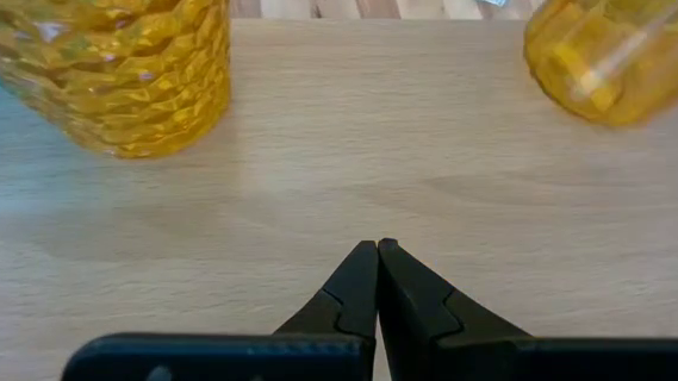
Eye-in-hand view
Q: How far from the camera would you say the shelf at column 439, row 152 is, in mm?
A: Approximately 149 mm.
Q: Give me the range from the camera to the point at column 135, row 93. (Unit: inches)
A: It's 3.9 in away.
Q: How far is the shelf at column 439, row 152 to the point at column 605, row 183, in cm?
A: About 7.2 cm.
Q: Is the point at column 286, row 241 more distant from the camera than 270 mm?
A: nope
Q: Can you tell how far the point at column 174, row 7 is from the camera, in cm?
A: Looks like 8.5 cm.
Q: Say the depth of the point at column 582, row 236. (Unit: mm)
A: Somewhere near 139 mm.
